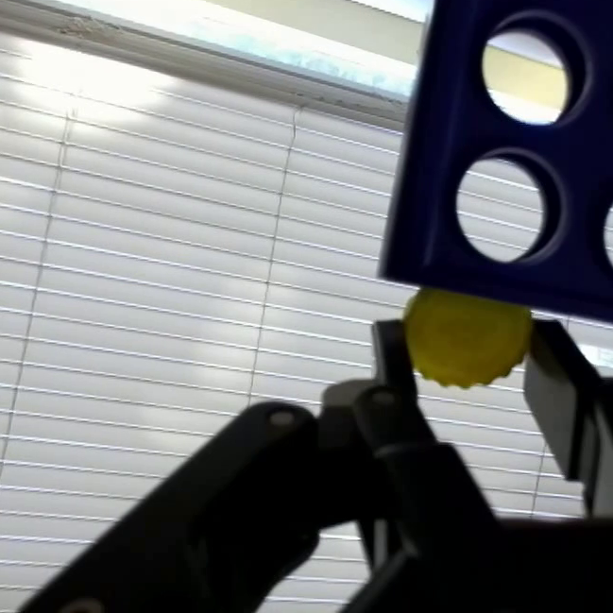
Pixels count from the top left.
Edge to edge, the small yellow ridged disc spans 29 millimeters.
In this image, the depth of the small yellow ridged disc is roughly 159 millimeters.
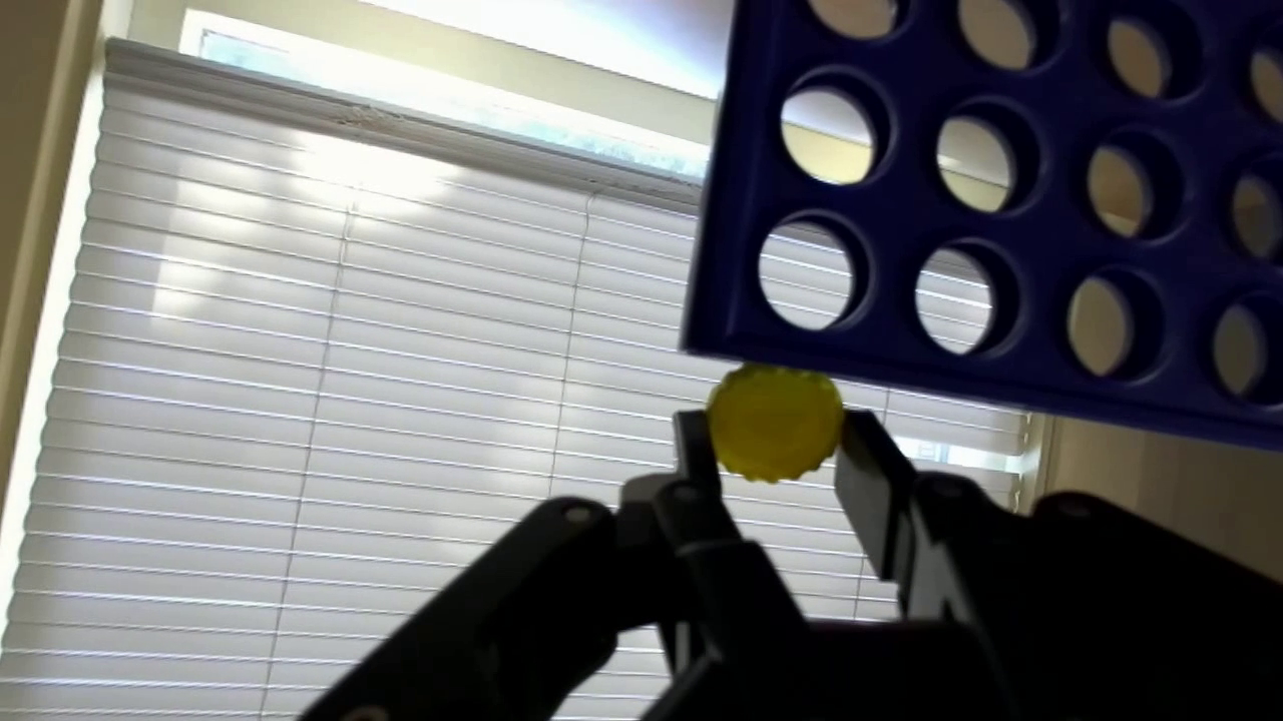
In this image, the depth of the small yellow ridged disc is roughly 158 millimeters.
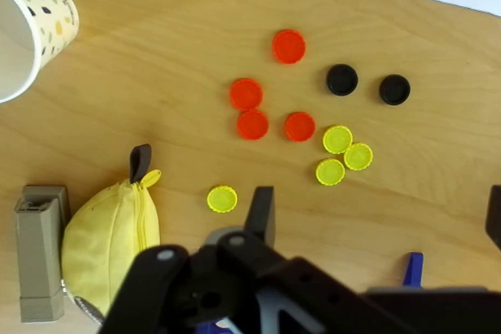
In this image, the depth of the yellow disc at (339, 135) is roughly 420 millimeters.
